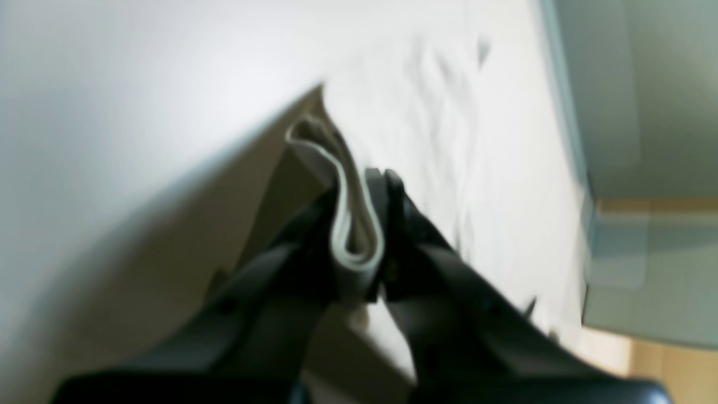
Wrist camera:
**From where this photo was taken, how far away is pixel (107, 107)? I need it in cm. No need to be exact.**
14 centimetres

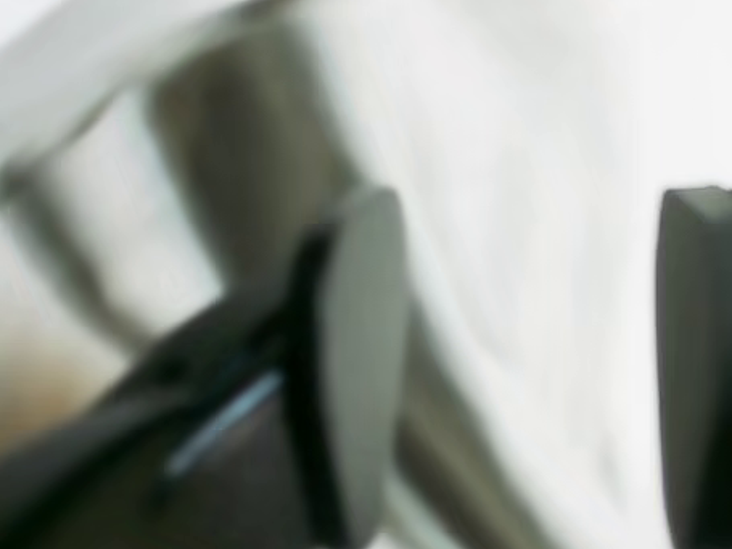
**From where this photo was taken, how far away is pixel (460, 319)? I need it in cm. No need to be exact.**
23 centimetres

